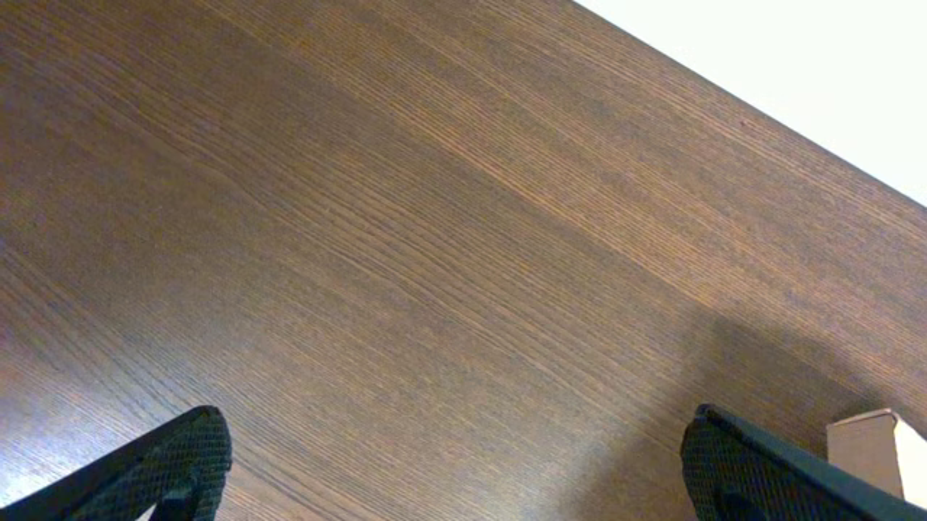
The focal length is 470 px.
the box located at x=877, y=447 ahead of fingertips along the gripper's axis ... 6.2 inches.
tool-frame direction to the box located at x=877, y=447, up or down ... Down.
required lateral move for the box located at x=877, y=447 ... Right.
